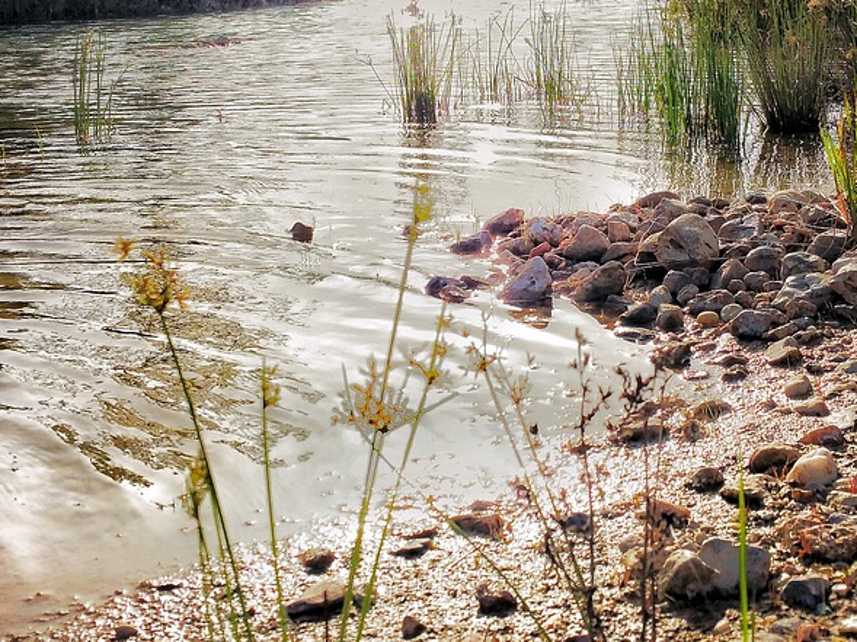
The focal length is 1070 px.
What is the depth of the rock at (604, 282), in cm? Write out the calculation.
Endpoints: (574, 299), (626, 271)
True size ≈ 22.4 cm
Apparent size = √((626 − 574)² + (299 − 271)²) = 59 px
Depth = focal length × true size ÷ apparent size = 1070 × 22.4 ÷ 59 = 406.2 cm
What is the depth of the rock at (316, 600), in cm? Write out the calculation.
Endpoints: (285, 611), (346, 591)
True size ≈ 12.5 cm
Apparent size = √((346 − 285)² + (611 − 591)²) = 64 px
Depth = focal length × true size ÷ apparent size = 1070 × 12.5 ÷ 64 = 209.0 cm
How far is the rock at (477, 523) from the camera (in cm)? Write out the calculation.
Endpoints: (451, 524), (505, 524)
True size ≈ 12.1 cm
Apparent size = 505 − 451 = 54 px
Depth = focal length × true size ÷ apparent size = 1070 × 12.1 ÷ 54 = 239.8 cm
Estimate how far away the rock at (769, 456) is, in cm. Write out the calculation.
Endpoints: (748, 457), (800, 455)
True size ≈ 12.6 cm
Apparent size = √((800 − 748)² + (457 − 455)²) = 52 px
Depth = focal length × true size ÷ apparent size = 1070 × 12.6 ÷ 52 = 259.3 cm
